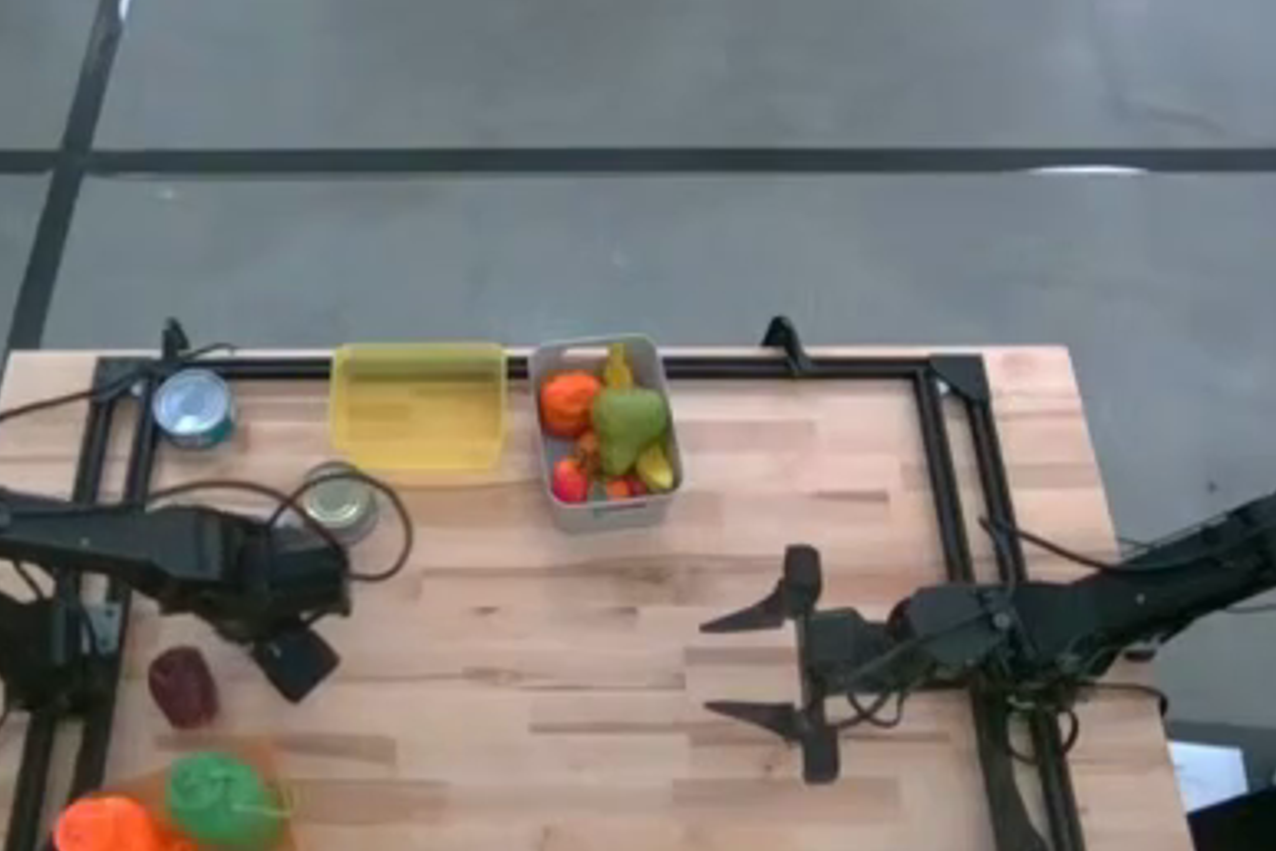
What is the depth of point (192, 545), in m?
0.788
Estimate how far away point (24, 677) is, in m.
0.899
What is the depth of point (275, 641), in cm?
96.0
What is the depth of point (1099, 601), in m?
0.786
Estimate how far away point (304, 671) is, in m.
0.949
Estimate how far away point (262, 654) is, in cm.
98.3
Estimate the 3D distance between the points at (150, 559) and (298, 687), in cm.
23.0
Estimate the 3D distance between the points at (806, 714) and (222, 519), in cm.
48.3
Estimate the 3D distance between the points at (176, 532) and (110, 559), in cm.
5.3
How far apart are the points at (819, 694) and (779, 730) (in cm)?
4.6
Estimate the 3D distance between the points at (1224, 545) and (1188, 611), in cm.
10.2
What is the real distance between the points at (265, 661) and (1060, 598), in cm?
67.8
